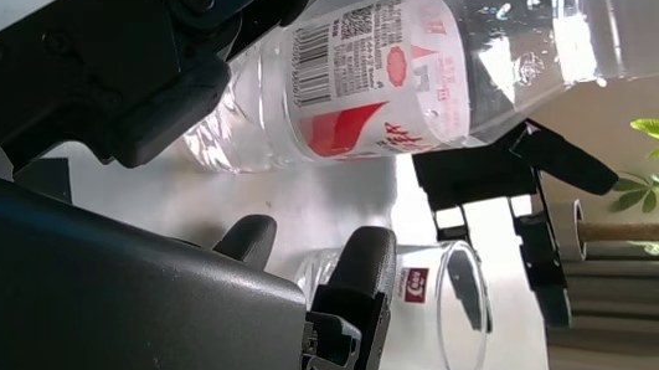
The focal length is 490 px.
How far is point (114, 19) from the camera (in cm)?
7.6
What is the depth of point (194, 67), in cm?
8.2
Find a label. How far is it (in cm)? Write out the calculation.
Pixel: (379, 87)
Opposite edges: (290, 80), (465, 62)
Size in pixels = √((465 − 290)² + (80 − 62)²) = 176 px
True size ≈ 5.6 cm
Depth = focal length × true size / size in pixels = 490 × 5.6 / 176 = 15.6 cm
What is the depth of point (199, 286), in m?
0.070
